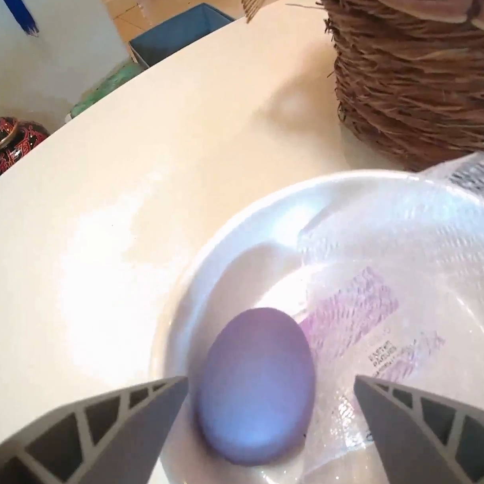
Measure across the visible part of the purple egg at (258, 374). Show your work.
Real size ≈ 5.2 cm
Edge pixels: (246, 464), (267, 308)
Size in pixels = √((267 - 246)² + (464 - 308)²) = 157 px
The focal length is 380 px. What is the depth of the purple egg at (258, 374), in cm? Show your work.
Distance = focal length · real size / size in pixels = 380 · 5.2 / 157 = 12.6 cm
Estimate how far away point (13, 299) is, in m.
0.22
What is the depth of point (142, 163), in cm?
25.6
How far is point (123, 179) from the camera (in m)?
0.25
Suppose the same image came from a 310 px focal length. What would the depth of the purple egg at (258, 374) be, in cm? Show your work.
Distance = focal length · real size / size in pixels = 310 · 5.2 / 157 = 10.3 cm
